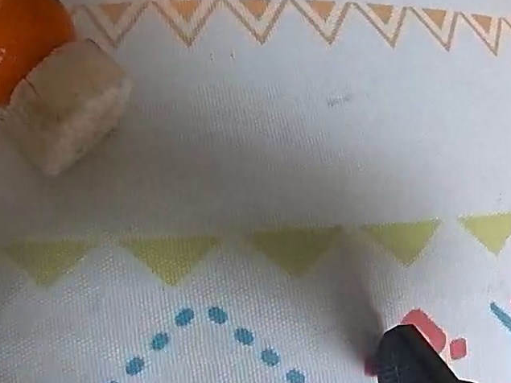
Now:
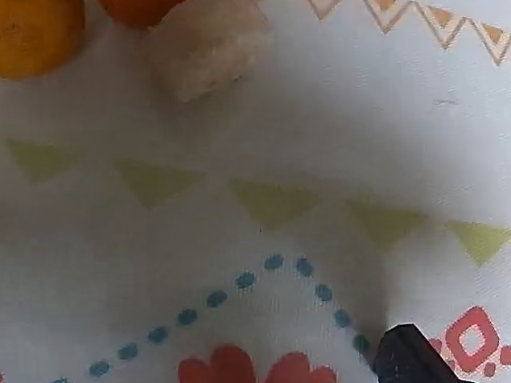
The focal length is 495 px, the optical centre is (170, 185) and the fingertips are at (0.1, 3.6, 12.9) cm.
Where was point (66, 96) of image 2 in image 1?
out of view
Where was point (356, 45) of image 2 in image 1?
[233, 63]
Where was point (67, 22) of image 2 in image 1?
out of view
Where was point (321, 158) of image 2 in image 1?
[212, 196]
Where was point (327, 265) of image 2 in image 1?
[242, 307]
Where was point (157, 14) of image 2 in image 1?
[6, 91]
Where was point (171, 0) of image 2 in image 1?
[17, 73]
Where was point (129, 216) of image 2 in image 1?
[30, 299]
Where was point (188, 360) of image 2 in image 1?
out of view
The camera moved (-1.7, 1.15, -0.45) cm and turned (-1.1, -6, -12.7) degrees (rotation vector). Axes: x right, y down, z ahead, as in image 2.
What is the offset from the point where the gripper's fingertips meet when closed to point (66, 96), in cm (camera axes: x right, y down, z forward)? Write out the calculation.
Same point in image 1: out of view, so can't triangulate
Depth ~ 13.6 cm
Right of the camera = (x - centre x) * depth / focal length = (66 - 170) * 13.6 / 495 = -2.9 cm
Down from the camera = (y - centre y) * depth / focal length = (96 - 185) * 13.6 / 495 = -2.4 cm
From the fingertips = (right, down, depth) - fingertips = (-2.9, -2.4, 13.6) - (0.1, 3.6, 12.9) = (-3.0, -6.0, 0.7) cm
Between the fingers? no
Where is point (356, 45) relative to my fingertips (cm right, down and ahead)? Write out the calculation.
Same point in image 1: (233, 63)
Lens distortion: too large to triangulate
Depth ~ 13.8 cm
Right of the camera ~ 5.7 cm
Down from the camera ~ -4.3 cm
From the fingertips = (right, down, depth) - fingertips = (5.7, -4.3, 13.8) - (0.1, 3.6, 12.9) = (5.6, -7.9, 0.9) cm
Between the fingers? no
